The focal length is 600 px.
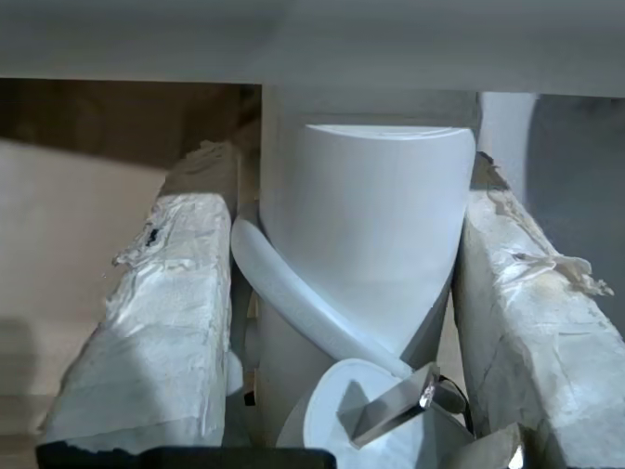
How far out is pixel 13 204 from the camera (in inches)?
24.21

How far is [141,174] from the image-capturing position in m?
0.699

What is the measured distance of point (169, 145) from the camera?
2.365 feet

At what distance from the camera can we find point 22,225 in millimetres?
619

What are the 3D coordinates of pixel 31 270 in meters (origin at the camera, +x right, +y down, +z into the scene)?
(-0.296, 0.038, 0.620)

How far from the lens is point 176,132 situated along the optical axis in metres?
0.726

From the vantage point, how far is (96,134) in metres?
0.672

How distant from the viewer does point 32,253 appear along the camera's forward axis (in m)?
0.622

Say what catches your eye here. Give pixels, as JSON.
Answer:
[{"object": "hair dryer", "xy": [368, 233]}]

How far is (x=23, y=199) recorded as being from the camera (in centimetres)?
62.2
